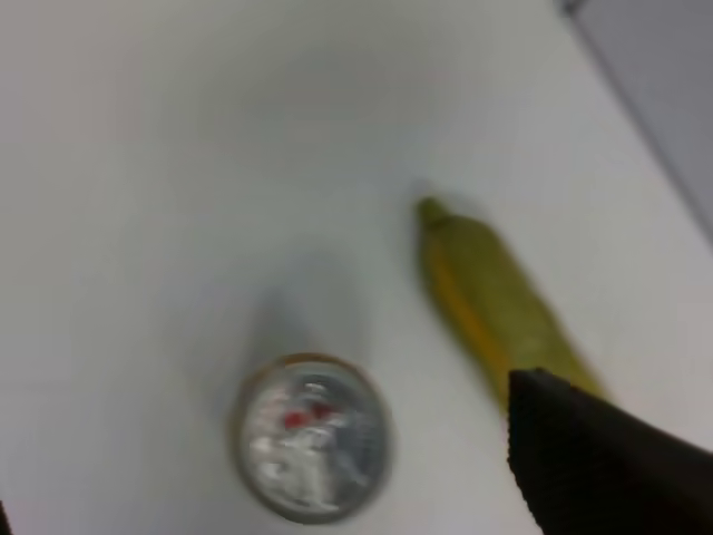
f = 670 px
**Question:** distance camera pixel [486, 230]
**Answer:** Somewhere near 306 mm.

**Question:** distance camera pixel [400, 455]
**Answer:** Somewhere near 303 mm.

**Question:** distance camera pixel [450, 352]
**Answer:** Somewhere near 312 mm.

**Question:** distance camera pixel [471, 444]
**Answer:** Somewhere near 306 mm.

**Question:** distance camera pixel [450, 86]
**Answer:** Somewhere near 327 mm.

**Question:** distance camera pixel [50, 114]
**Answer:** Somewhere near 312 mm.

